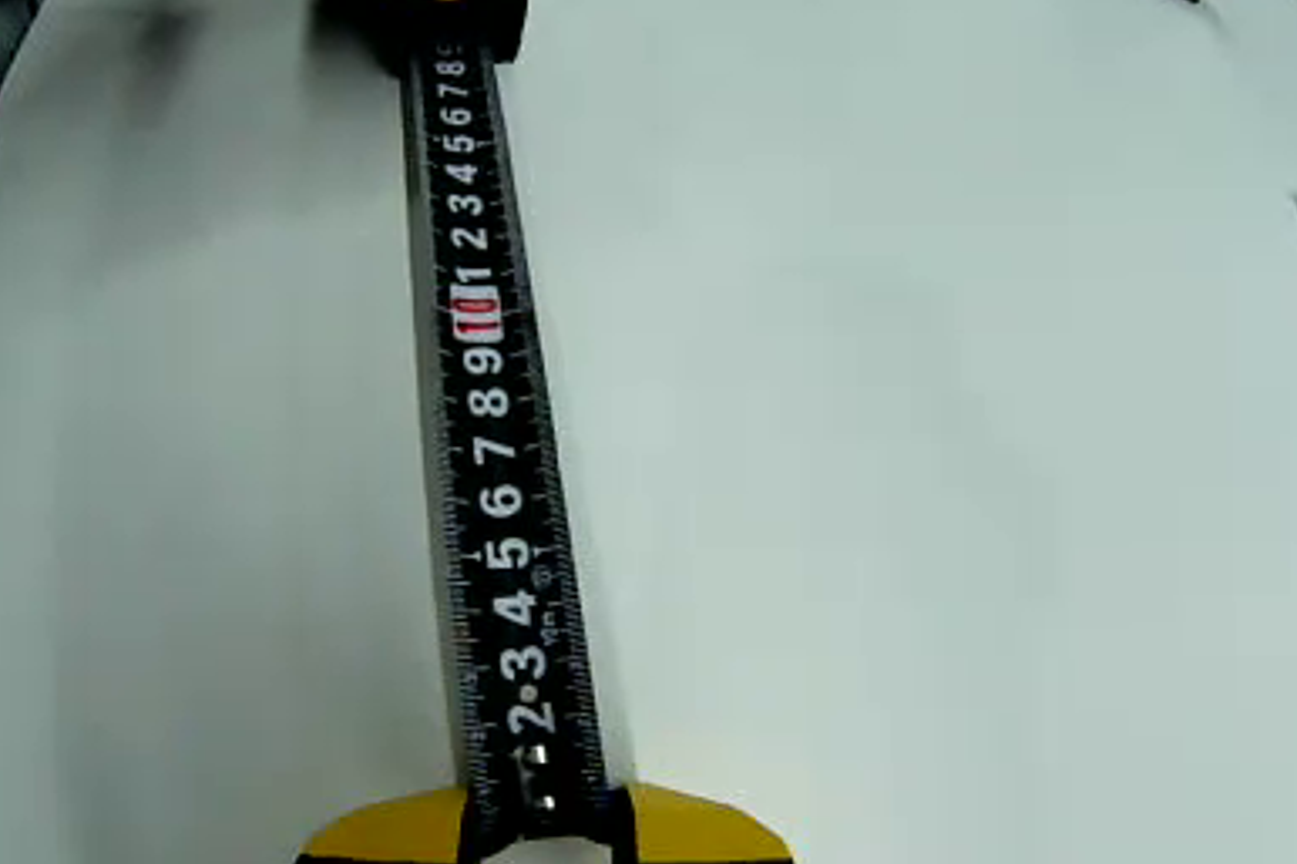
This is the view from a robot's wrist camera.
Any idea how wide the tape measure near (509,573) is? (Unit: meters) 0.023 meters
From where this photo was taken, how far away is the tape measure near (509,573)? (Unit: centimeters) 11.9 centimeters
